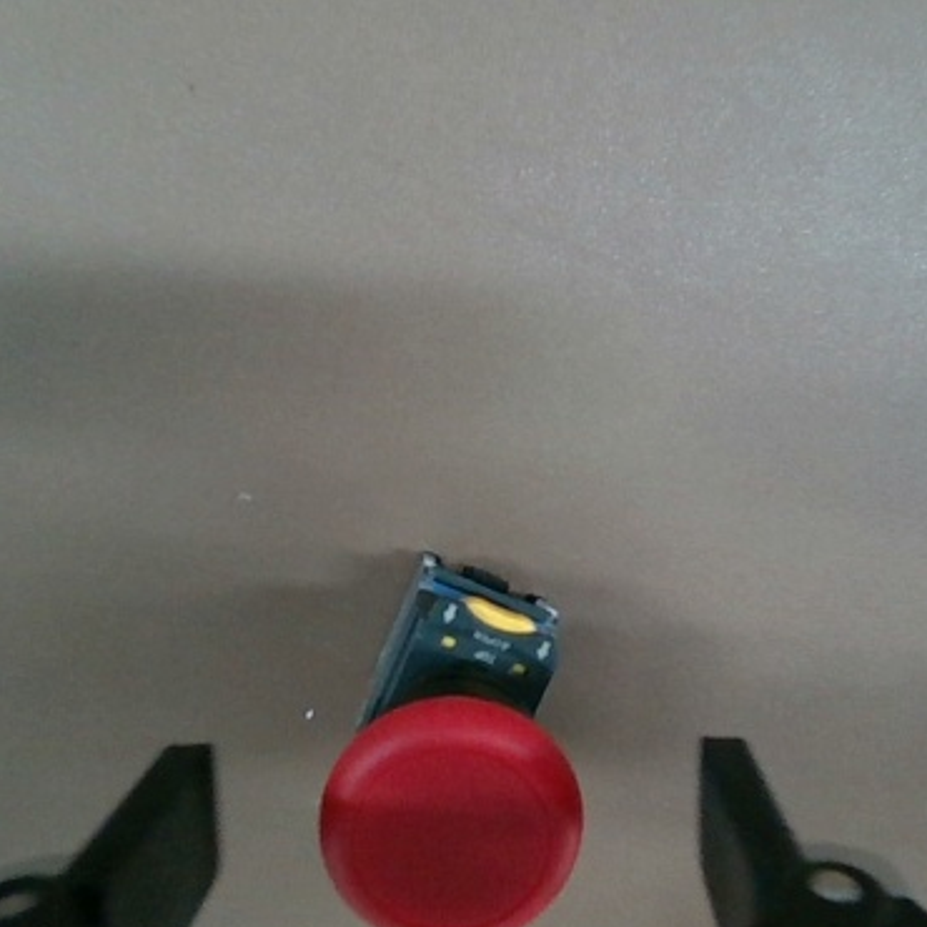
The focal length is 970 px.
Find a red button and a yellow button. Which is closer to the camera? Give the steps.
Red button: pixel (449, 818), depth: about 13.7 cm
Yellow button: pixel (482, 610), depth: about 17.4 cm
Compare the depths: 13.7 < 17.4
Closer: red button
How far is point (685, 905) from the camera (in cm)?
22.3
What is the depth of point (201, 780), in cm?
14.7
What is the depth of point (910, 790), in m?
0.222
